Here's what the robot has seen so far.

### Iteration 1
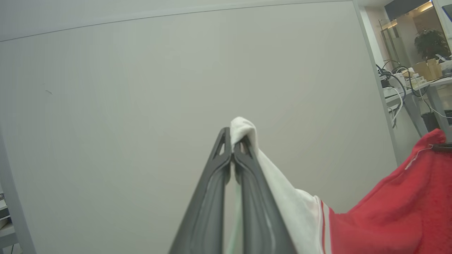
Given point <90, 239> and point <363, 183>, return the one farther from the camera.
Point <363, 183>.

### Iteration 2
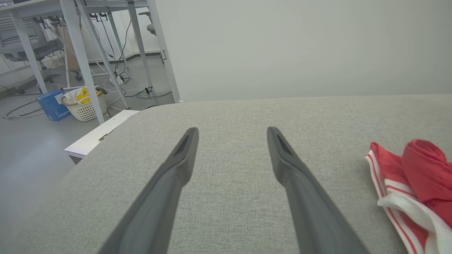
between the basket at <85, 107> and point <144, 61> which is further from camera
Point <144, 61>.
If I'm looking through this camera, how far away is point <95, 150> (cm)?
35.9 centimeters.
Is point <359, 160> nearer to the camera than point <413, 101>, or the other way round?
Point <359, 160>.
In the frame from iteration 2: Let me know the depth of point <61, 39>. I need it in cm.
191.6 centimeters.
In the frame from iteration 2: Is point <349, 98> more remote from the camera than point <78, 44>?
No.
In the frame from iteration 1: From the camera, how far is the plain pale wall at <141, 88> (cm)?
47.4 centimeters.
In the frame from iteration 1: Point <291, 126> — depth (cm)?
55.5 centimeters.
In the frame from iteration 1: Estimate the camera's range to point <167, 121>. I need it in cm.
47.6 centimeters.
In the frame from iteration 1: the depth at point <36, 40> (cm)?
43.6 centimeters.
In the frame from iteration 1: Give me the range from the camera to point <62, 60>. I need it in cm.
44.4 centimeters.
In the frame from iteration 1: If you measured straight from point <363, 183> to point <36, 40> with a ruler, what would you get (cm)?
109.7 centimeters.
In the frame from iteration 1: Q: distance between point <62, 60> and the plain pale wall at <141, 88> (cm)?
22.2 centimeters.
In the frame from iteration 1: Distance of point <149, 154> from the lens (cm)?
45.6 centimeters.
